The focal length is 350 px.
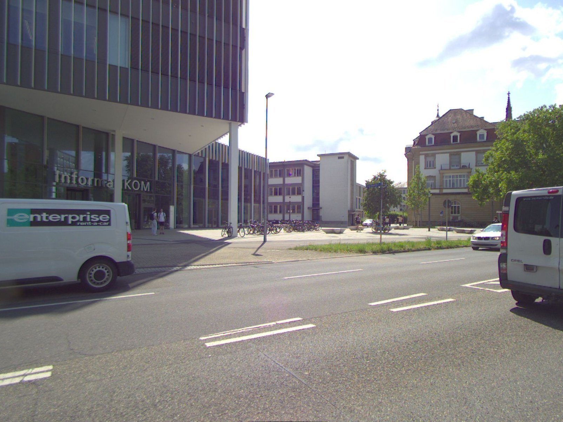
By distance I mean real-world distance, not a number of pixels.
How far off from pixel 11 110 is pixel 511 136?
52046mm

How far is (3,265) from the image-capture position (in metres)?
6.47

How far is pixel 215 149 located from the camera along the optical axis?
41873mm

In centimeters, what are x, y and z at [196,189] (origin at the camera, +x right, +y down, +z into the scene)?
(-959, -234, 3921)

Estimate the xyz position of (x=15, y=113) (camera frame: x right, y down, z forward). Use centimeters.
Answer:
(-1865, -655, 2480)

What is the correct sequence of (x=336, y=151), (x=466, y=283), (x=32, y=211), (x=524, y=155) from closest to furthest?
(x=32, y=211)
(x=466, y=283)
(x=524, y=155)
(x=336, y=151)

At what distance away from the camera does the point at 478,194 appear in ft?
166

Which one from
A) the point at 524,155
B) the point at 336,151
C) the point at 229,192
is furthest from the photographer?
the point at 336,151

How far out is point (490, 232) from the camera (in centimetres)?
571

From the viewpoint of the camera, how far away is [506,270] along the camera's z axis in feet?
17.9

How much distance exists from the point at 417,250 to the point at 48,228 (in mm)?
14106

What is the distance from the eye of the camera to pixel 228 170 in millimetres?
25673

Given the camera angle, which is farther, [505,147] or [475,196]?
[475,196]

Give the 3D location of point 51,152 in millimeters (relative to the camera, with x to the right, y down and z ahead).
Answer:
(-23355, -5682, 35807)

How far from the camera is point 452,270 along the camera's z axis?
9.13m

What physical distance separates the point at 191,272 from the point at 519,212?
24.9 feet

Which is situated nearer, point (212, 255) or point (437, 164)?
point (212, 255)

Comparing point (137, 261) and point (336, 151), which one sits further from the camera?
point (336, 151)

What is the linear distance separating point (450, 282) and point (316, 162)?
58341mm

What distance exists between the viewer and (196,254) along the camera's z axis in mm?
13462

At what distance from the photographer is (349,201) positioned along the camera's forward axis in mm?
65658

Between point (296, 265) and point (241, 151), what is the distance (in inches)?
1496

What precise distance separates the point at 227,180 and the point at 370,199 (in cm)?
1548
